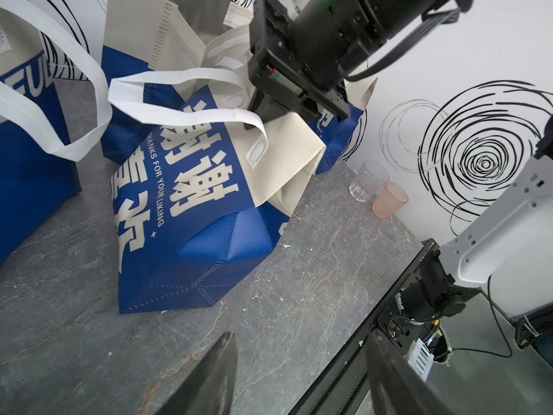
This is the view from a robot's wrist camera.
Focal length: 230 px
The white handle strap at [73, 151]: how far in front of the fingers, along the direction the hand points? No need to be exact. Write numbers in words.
Thirteen centimetres
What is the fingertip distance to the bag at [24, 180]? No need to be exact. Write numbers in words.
Thirty-two centimetres
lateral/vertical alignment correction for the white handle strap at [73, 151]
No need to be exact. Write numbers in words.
Nineteen centimetres left; four centimetres up
